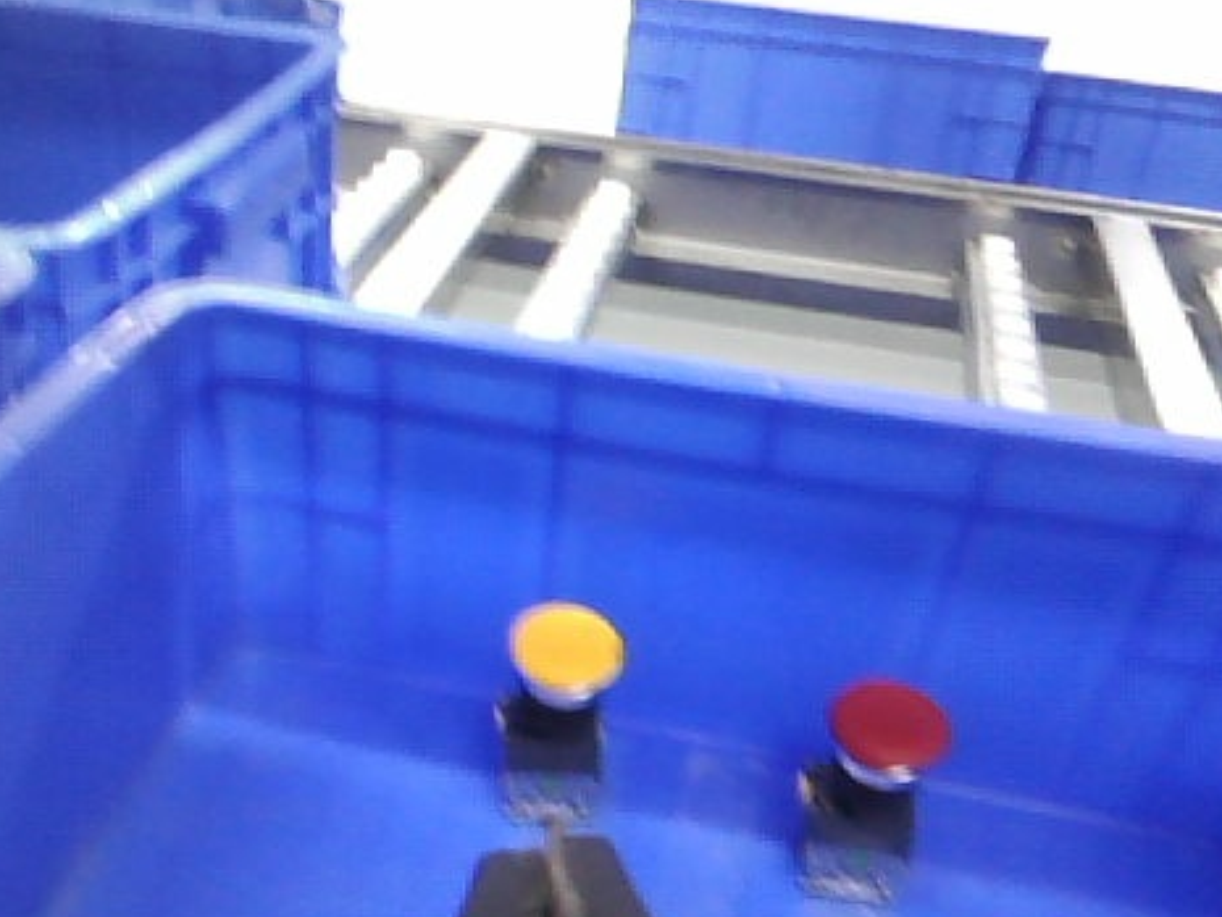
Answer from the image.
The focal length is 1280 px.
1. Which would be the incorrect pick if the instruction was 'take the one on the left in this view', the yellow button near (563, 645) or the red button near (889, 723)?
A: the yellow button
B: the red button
B
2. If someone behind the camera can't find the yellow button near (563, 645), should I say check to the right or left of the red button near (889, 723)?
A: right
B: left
B
